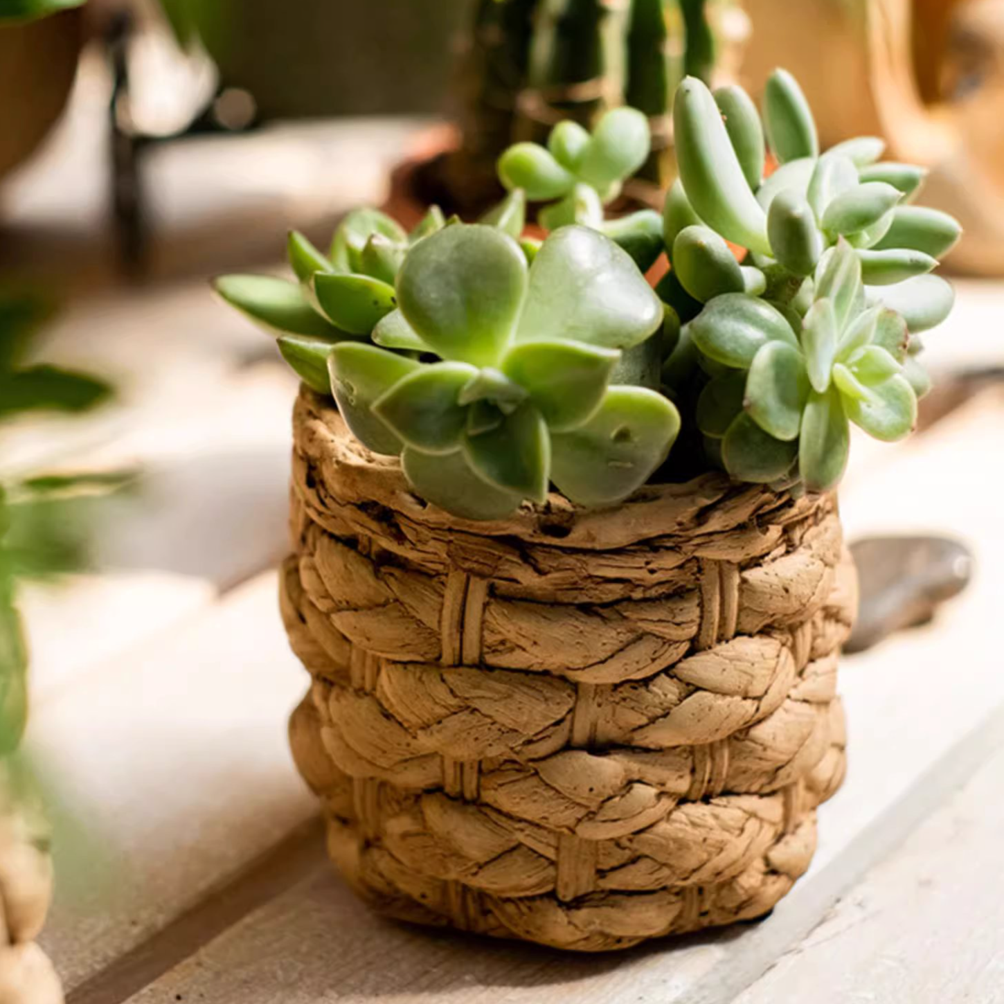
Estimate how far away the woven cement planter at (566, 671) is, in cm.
52.2
